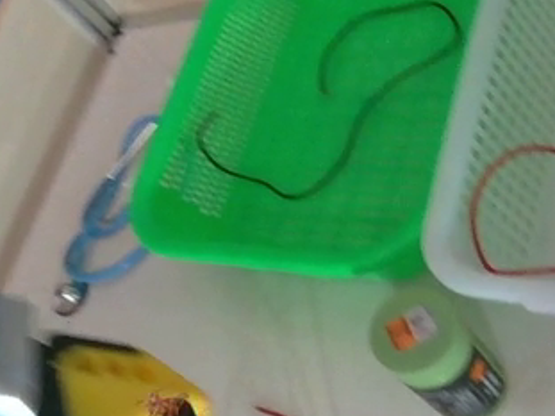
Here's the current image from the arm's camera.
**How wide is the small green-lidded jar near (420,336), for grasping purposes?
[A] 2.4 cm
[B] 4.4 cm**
B

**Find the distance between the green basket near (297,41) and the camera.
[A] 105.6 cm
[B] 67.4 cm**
B

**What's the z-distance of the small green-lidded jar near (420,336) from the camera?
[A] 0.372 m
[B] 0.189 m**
A

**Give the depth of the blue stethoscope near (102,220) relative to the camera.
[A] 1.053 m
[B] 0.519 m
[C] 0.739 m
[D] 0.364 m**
C

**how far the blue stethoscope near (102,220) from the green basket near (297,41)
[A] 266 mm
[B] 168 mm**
A

